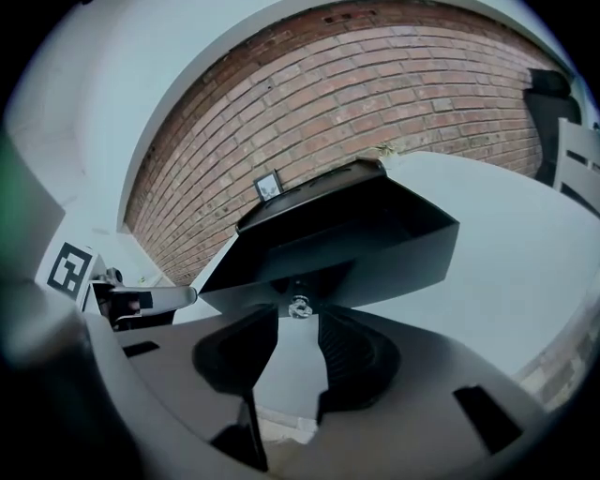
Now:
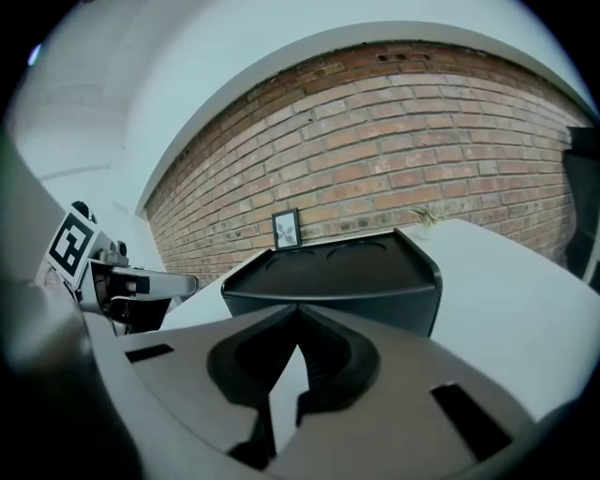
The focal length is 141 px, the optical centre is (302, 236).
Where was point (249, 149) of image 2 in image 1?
[217, 127]
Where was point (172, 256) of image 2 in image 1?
[167, 256]
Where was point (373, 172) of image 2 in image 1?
[335, 122]
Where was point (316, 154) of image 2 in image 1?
[281, 116]
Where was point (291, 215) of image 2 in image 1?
[271, 176]
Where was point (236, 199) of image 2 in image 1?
[215, 177]
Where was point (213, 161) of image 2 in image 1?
[183, 149]
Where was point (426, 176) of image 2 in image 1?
[383, 119]
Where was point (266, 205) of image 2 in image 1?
[246, 174]
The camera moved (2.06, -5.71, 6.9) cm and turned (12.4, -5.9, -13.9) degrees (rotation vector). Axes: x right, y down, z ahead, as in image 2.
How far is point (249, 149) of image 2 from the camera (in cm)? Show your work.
Match in image 1: (217, 127)
Lens distortion: too large to triangulate
Depth ~ 51.5 cm
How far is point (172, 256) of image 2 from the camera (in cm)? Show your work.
Match in image 1: (167, 256)
Lens distortion: too large to triangulate
Depth ~ 104.5 cm
